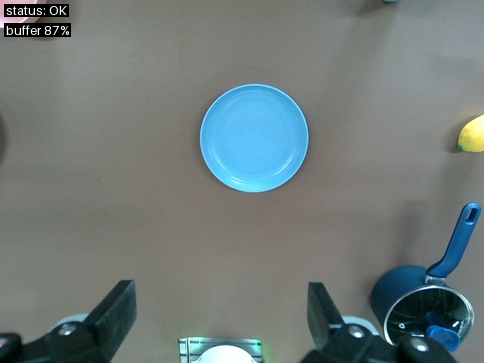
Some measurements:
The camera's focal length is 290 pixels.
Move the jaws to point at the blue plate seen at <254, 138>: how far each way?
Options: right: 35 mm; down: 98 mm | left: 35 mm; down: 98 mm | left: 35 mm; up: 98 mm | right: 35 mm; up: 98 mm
right: 35 mm; up: 98 mm
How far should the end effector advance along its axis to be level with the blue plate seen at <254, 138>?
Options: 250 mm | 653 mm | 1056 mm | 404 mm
404 mm
